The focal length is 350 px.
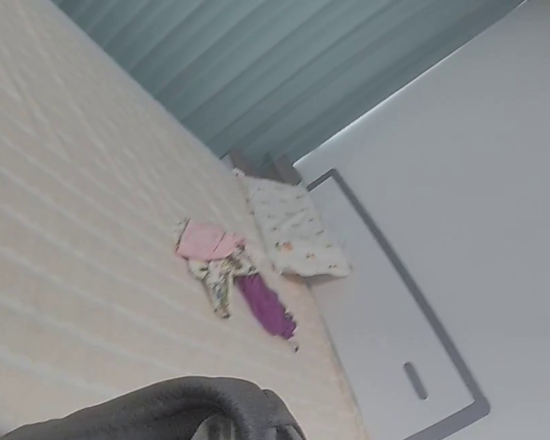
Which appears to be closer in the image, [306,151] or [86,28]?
[86,28]

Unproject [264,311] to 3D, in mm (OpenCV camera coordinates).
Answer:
(-30, 273, 1032)

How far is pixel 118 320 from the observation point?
1.761 ft

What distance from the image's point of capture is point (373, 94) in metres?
2.170

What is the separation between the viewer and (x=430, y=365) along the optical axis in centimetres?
117.9

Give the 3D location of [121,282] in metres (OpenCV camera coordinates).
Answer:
(-0.283, 0.113, 0.602)

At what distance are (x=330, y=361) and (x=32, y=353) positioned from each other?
47.18 inches

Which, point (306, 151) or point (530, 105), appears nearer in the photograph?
point (530, 105)

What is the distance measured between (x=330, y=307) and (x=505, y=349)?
29.42 inches

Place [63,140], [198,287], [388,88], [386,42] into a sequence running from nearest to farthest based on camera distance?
[63,140], [198,287], [386,42], [388,88]

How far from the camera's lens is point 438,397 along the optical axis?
3.611 ft

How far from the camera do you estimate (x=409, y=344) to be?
4.162 ft

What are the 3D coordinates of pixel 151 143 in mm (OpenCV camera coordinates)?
(-416, -262, 1132)

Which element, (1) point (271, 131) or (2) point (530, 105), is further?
(1) point (271, 131)

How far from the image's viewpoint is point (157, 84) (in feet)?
5.801

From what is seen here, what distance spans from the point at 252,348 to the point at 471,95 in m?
1.826

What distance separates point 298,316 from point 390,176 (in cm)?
91.4

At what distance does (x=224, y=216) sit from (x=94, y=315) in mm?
848

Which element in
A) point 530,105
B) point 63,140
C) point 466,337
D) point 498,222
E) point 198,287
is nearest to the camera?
point 63,140

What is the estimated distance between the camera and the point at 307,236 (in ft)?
5.302

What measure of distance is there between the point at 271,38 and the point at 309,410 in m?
1.756

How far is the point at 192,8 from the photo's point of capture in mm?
1572

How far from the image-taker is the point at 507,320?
112.3cm
